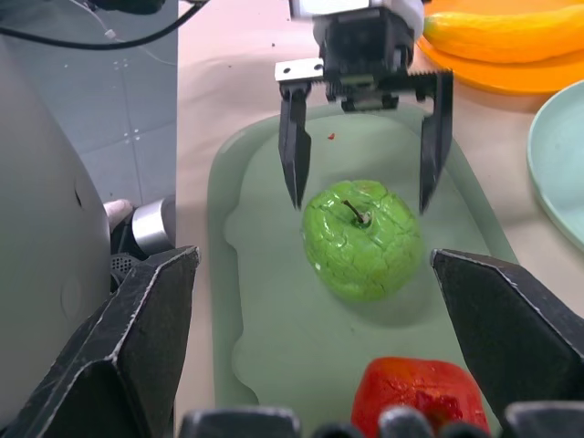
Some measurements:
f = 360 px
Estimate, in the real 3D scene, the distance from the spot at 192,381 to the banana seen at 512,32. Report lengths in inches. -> 14 in.
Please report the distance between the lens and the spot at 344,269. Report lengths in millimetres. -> 189 mm.
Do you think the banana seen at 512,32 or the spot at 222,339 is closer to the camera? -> The spot at 222,339.
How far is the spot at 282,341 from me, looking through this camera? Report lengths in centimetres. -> 22 cm.
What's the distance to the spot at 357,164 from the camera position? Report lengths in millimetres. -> 278 mm.
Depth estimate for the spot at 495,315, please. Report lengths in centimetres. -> 7 cm.
